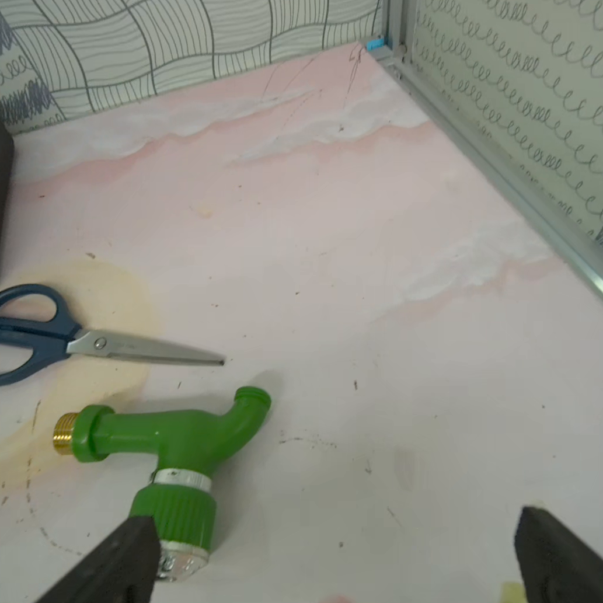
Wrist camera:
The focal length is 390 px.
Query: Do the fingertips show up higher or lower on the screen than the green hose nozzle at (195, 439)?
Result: The fingertips are lower in the photo.
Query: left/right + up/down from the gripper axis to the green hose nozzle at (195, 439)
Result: The gripper should go 6.8 centimetres left and 5.0 centimetres down.
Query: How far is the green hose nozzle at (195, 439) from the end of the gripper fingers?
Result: Close to 11.9 centimetres.
